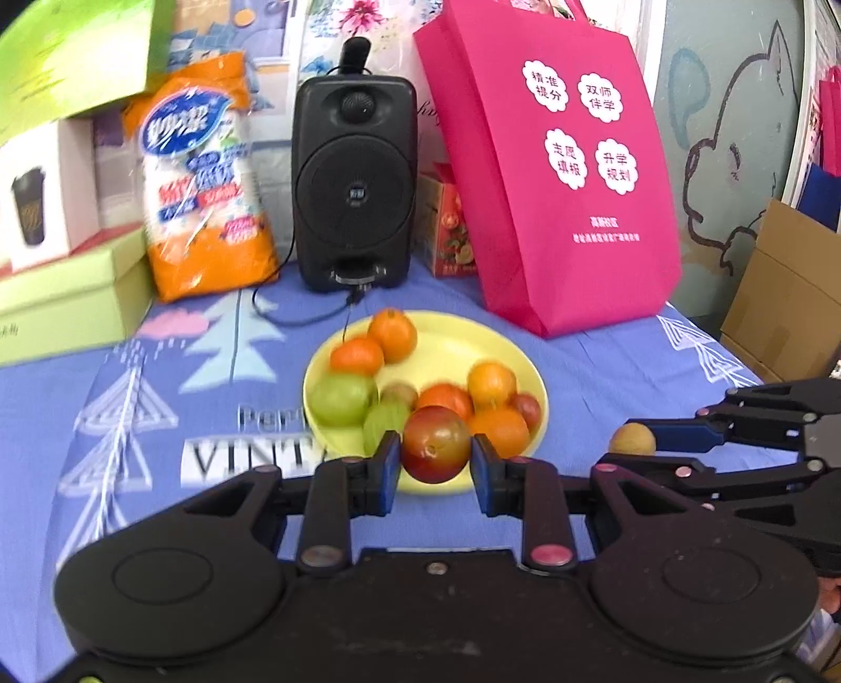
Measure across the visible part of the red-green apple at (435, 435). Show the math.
Actual size ≈ 3.1 cm
Endpoints: (435, 405), (435, 484)
Size in pixels = 484 − 405 = 79 px
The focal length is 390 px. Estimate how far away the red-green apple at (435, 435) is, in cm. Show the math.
Depth = focal length × actual size / size in pixels = 390 × 3.1 / 79 = 15.3 cm
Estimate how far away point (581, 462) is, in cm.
26.5
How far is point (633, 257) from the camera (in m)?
0.429
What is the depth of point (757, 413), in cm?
15.5
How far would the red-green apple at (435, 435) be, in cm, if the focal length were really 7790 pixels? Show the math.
Depth = focal length × actual size / size in pixels = 7790 × 3.1 / 79 = 305.7 cm
